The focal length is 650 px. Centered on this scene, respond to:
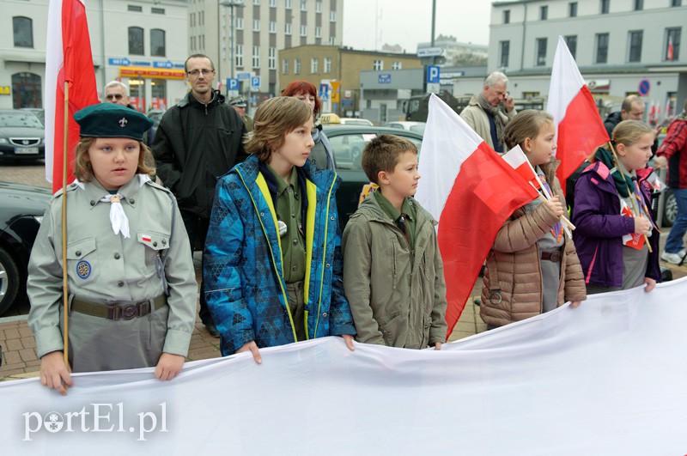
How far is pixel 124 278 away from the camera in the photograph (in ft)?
8.30

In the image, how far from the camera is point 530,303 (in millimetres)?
3711

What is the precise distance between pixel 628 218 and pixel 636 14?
179 ft

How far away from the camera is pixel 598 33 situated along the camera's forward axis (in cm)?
5456

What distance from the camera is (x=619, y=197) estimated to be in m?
4.20

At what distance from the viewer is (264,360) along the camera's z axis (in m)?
2.83

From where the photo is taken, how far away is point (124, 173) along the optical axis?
259 cm

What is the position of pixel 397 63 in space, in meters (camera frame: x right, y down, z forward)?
(6.58, -20.12, 79.81)

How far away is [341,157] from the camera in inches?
295

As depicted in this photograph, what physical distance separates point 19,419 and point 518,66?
62.2 metres

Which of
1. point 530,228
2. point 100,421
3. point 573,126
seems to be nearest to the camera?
point 100,421

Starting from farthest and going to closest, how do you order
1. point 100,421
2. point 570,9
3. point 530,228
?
point 570,9
point 530,228
point 100,421

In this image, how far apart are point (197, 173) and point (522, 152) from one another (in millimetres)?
2459

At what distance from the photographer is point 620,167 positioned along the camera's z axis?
4250mm

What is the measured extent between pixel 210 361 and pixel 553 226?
79.5 inches

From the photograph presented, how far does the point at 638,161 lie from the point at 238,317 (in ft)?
9.66

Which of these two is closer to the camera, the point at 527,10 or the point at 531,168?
the point at 531,168

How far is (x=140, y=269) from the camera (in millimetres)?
2586

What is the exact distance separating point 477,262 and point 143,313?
1921 mm

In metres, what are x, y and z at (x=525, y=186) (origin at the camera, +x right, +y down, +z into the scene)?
(1.00, -0.23, 3.57)

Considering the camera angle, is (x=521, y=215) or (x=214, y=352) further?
(x=214, y=352)

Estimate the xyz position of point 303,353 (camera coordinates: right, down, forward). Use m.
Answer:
(-0.18, 0.56, 2.91)
